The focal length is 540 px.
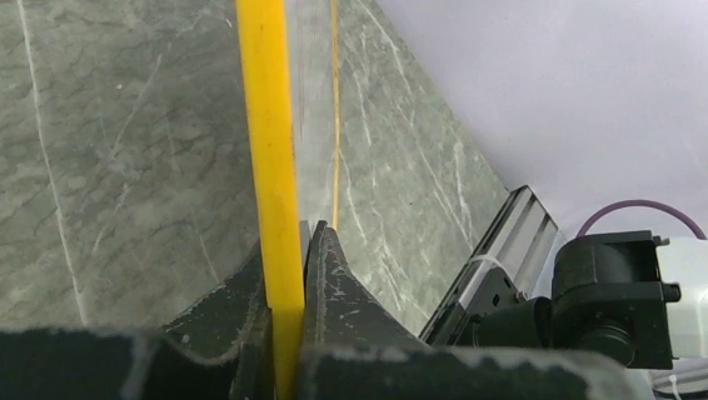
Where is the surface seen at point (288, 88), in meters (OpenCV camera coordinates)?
(-0.009, -0.016, 0.074)

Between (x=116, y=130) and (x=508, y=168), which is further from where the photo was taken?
(x=508, y=168)

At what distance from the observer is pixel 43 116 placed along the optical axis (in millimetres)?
271

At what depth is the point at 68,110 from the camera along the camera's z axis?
0.925 ft

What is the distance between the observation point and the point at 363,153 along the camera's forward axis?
0.463m

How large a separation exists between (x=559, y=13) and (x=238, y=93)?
1.261 feet

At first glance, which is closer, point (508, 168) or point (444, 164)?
point (444, 164)

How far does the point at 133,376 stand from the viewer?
0.032 m

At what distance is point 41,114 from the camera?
0.887ft

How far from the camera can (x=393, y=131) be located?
0.516 meters

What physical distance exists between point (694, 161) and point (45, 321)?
61.8 centimetres

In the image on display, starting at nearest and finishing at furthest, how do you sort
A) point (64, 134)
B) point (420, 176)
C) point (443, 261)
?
point (64, 134)
point (443, 261)
point (420, 176)

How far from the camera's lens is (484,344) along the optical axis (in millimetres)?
413

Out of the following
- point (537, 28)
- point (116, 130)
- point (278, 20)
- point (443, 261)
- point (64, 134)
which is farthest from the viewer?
point (537, 28)

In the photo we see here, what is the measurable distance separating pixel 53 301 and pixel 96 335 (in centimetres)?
23.8

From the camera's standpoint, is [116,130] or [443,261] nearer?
[116,130]

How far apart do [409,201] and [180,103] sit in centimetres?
22.1

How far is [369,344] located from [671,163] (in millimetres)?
628

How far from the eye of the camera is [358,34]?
0.556 meters

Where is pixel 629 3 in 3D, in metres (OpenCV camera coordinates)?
(0.279, -0.200, 0.550)

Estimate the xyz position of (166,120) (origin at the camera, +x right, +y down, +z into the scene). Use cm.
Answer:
(-11.6, -4.9, 32.8)

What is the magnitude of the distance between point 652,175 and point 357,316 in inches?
24.54

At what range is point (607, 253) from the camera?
1.209 feet
